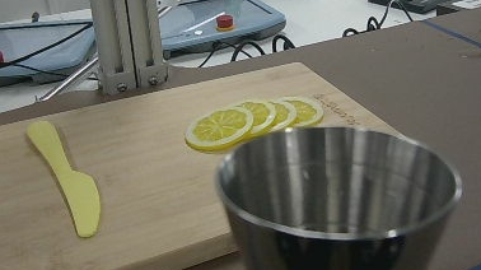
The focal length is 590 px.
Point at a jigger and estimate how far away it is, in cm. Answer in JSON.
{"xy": [381, 208], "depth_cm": 20.4}
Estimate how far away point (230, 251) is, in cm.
38.6
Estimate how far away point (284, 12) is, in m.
1.209
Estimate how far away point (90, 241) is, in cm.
37.7
